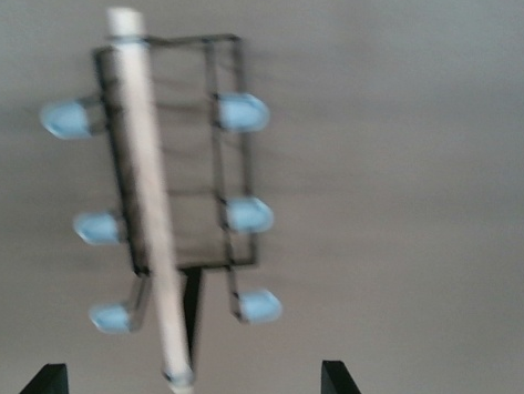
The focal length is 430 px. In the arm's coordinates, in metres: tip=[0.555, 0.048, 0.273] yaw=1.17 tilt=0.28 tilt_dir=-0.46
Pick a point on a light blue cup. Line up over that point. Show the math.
Light blue cup: pixel (63, 119)
Going straight down, the gripper lands at: (217, 169)
Error right in the picture ≈ -0.088 m
Error up in the picture ≈ 0.076 m
Picture right, in the arm's axes = (cos(yaw), sin(yaw)) = (cos(1.17), sin(1.17)) = (0.390, 0.921)
Picture up, in the arm's axes = (-sin(yaw), cos(yaw)) = (-0.921, 0.390)
Move = error right × picture right + error up × picture up = -0.088 × (0.390, 0.921) + 0.076 × (-0.921, 0.390) = (-0.104, -0.051) m
New position = tip + move = (0.555, 0.048) + (-0.104, -0.051) = (0.451, -0.003) m
Distance to move = √((-0.104)² + (-0.051)²) = 0.116 m
Already lined up (within 0.02 m)? 0.116 ≥ 0.02, so no
